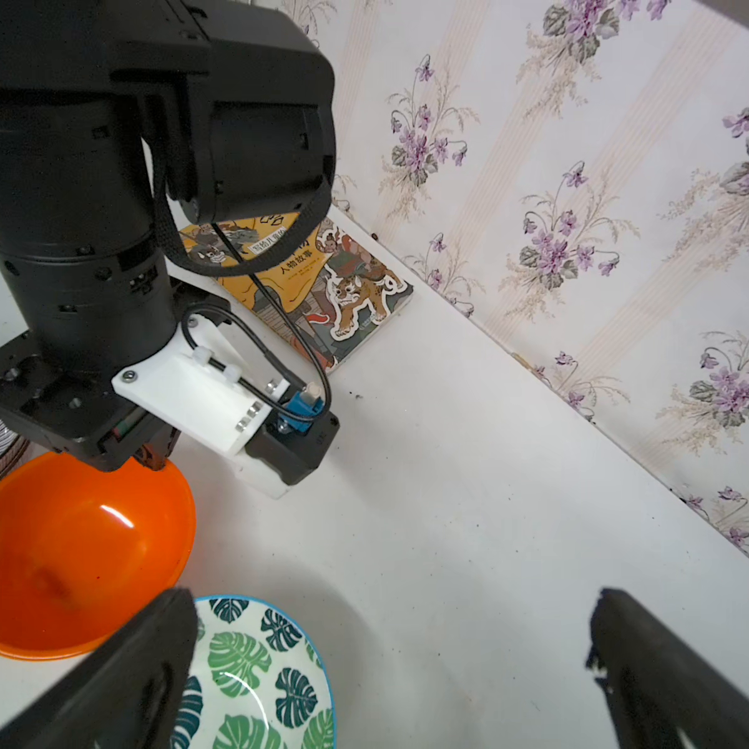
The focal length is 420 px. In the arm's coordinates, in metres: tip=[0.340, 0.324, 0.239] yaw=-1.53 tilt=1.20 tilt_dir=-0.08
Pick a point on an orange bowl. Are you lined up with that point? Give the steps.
Orange bowl: at (75, 542)
Going straight down, the gripper lands at: (281, 701)
Error right in the image ≈ -0.136 m
Error up in the image ≈ 0.070 m
Image right, in the arm's axes = (cos(yaw), sin(yaw)) = (cos(-1.53), sin(-1.53)) = (0.041, -0.999)
Image up, in the arm's axes = (-sin(yaw), cos(yaw)) = (0.999, 0.041)
Move = error right × image right + error up × image up = -0.136 × (0.041, -0.999) + 0.070 × (0.999, 0.041) = (0.064, 0.139) m
Target = tip + move = (0.340, 0.324) + (0.064, 0.139) = (0.404, 0.463) m
Distance to move = √(0.064² + 0.139²) = 0.153 m
Lined up (within 0.02 m)? 0.153 ≥ 0.02, so no
